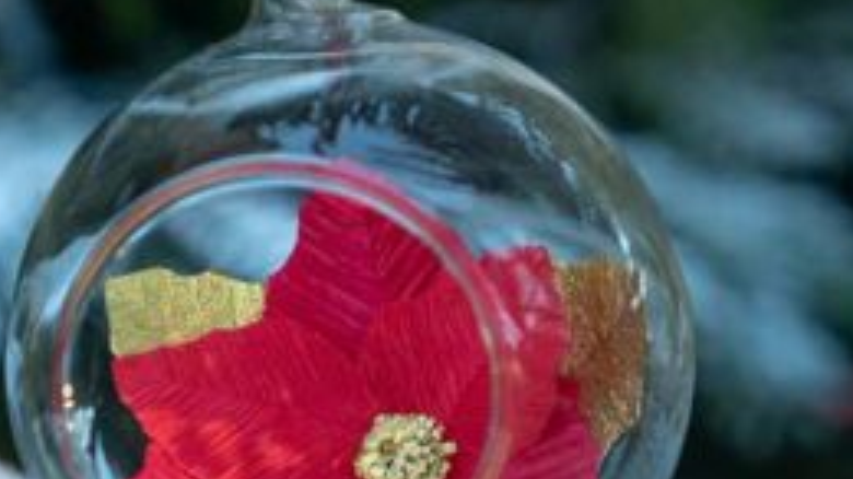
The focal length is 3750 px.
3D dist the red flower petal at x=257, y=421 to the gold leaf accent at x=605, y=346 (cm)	4.2
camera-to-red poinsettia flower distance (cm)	44.2
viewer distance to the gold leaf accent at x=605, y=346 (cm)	44.9
